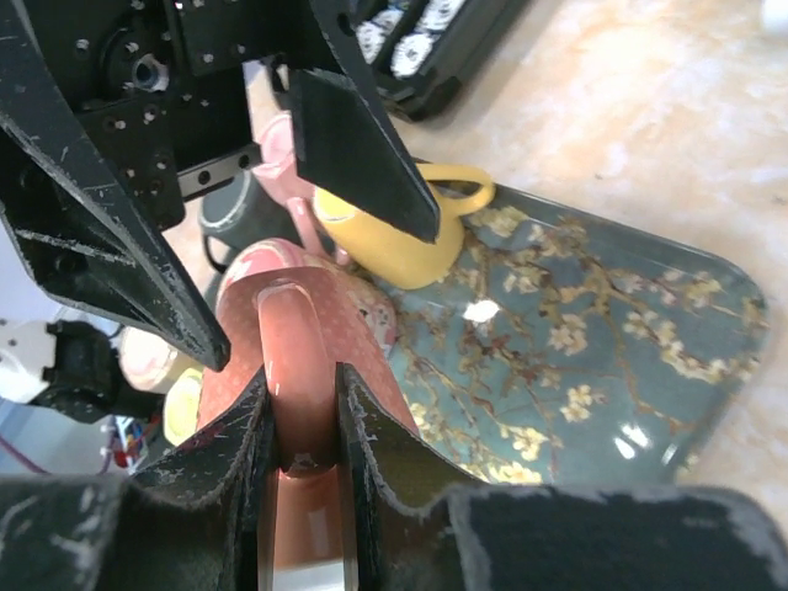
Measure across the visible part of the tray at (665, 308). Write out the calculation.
True size ~ 23.1 cm
Edge pixels: (389, 297), (723, 408)
Apparent size = sqrt((723 - 389)**2 + (408 - 297)**2) = 352 px
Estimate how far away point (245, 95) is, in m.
0.211
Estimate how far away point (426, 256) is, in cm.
39.7
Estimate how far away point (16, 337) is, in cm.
47.6
